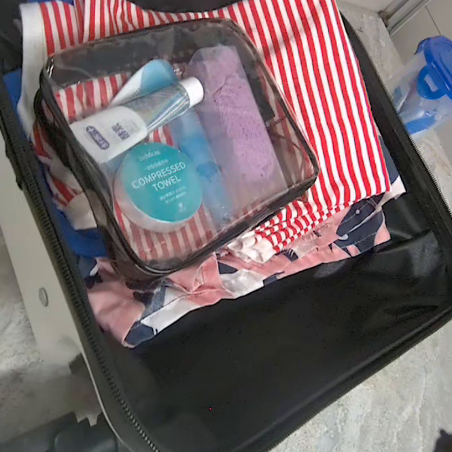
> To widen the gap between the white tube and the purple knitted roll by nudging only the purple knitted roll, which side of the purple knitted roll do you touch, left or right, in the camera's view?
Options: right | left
left
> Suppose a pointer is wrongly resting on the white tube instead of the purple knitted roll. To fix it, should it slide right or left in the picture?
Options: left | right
right
